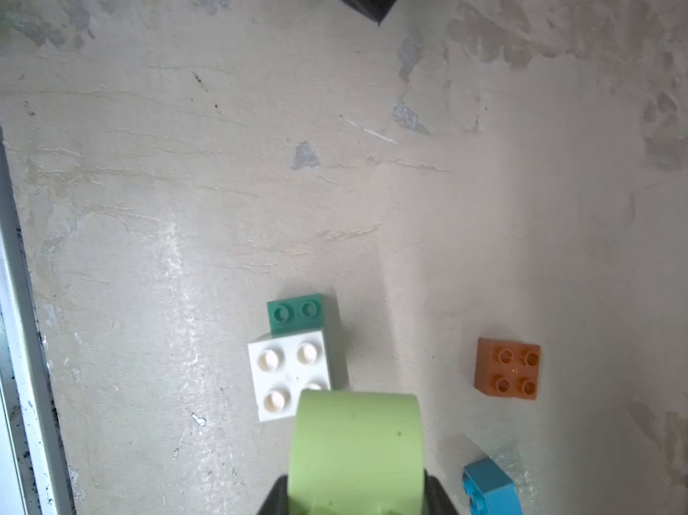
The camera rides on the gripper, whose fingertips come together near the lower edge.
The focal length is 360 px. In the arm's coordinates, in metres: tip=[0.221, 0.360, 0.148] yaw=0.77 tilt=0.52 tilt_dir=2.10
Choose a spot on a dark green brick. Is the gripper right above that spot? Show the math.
Dark green brick: pixel (295, 314)
Where the gripper would land: (357, 506)
Offset right in the image ≈ -0.021 m
Offset up in the image ≈ 0.049 m
Image right, in the arm's axes = (cos(yaw), sin(yaw)) = (cos(0.77), sin(0.77)) = (0.718, 0.696)
Image up, in the arm's axes = (-sin(yaw), cos(yaw)) = (-0.696, 0.718)
Move = offset right × image right + offset up × image up = -0.021 × (0.718, 0.696) + 0.049 × (-0.696, 0.718) = (-0.049, 0.021) m
Goal = tip + move = (0.221, 0.360) + (-0.049, 0.021) = (0.172, 0.381) m
Length of the move = √((-0.049)² + 0.021²) = 0.053 m
Lined up (within 0.02 m)? 0.053 ≥ 0.02, so no
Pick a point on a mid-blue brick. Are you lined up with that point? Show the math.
Mid-blue brick: pixel (495, 507)
Where the gripper would land: (357, 506)
Offset right in the image ≈ 0.094 m
Offset up in the image ≈ -0.052 m
Image right, in the arm's axes = (cos(yaw), sin(yaw)) = (cos(0.77), sin(0.77)) = (0.718, 0.696)
Image up, in the arm's axes = (-sin(yaw), cos(yaw)) = (-0.696, 0.718)
Move = offset right × image right + offset up × image up = 0.094 × (0.718, 0.696) + (-0.052) × (-0.696, 0.718) = (0.104, 0.028) m
Goal = tip + move = (0.221, 0.360) + (0.104, 0.028) = (0.325, 0.388) m
Length of the move = √(0.104² + 0.028²) = 0.108 m
Lined up (within 0.02 m)? 0.108 ≥ 0.02, so no
